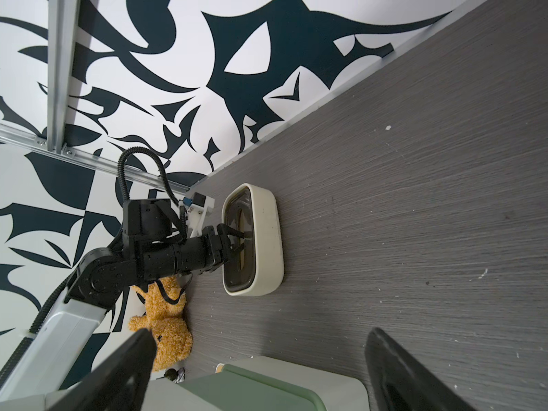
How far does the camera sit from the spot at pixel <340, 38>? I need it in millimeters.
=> 386 millimeters.
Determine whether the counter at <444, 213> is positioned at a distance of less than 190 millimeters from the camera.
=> No.
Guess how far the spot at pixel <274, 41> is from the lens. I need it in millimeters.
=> 388 millimeters.
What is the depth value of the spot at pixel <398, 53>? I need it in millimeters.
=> 389 millimeters.
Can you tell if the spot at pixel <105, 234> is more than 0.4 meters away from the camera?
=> Yes.
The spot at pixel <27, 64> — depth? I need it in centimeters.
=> 40.6 centimeters.
